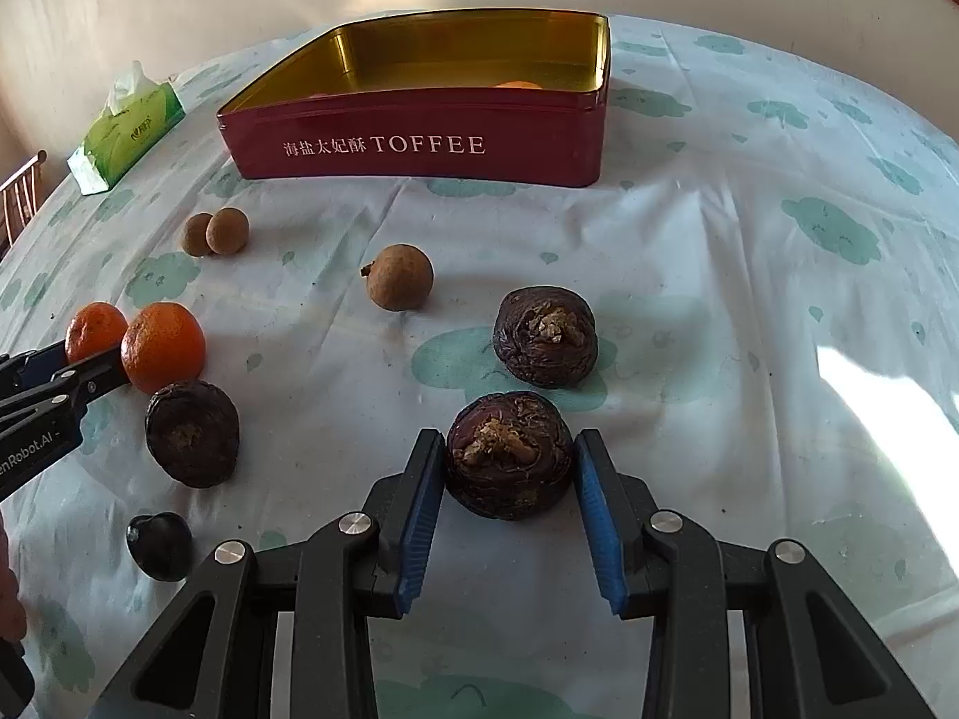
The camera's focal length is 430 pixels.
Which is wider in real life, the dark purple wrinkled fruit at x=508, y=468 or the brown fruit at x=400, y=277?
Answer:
The dark purple wrinkled fruit.
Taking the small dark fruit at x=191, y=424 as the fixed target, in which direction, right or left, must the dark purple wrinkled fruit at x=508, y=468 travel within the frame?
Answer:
Left.
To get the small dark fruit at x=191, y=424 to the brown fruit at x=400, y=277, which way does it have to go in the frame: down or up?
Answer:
Up.
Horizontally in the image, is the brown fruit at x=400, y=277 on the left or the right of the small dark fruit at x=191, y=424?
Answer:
Right.
